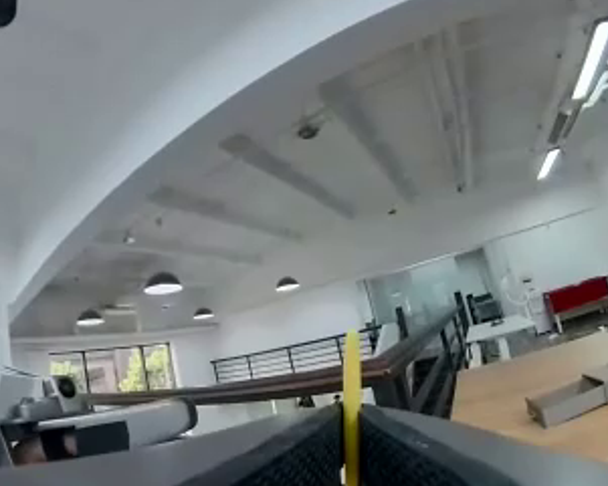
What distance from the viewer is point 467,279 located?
6.200 meters

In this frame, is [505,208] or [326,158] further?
[505,208]

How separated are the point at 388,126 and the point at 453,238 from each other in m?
3.386

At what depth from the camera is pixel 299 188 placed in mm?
4945

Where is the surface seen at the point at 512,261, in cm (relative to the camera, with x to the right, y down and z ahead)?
(419.3, 34.5, 528.3)

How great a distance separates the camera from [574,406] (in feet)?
1.611

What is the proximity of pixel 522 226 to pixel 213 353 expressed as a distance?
7536 millimetres

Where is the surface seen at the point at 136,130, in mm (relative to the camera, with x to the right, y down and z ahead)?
(-996, -661, 1683)

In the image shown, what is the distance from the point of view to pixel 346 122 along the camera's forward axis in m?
3.619

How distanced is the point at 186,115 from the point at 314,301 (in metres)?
5.954

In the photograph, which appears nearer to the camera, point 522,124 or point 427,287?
point 522,124

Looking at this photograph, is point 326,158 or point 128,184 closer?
point 128,184

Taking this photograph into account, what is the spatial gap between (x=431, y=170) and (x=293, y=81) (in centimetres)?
464.7

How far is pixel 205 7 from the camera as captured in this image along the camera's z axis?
1.574 meters

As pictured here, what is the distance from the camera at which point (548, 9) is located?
1895 mm

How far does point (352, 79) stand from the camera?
2944mm

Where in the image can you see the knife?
(350,460)

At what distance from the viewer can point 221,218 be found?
520.2 cm
